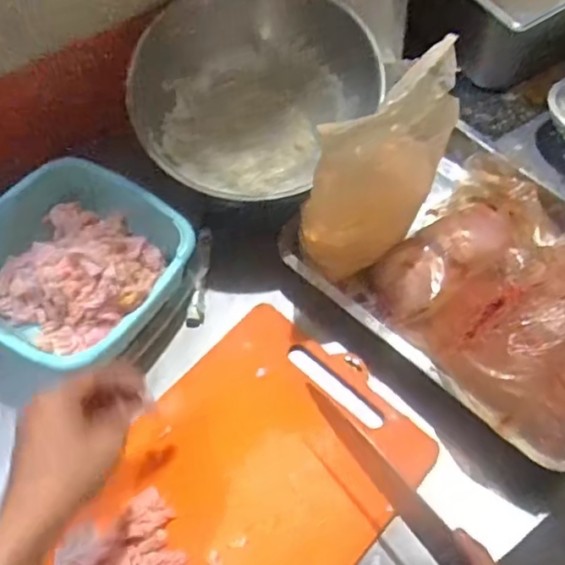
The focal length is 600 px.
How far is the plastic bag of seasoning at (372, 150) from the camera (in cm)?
57.5
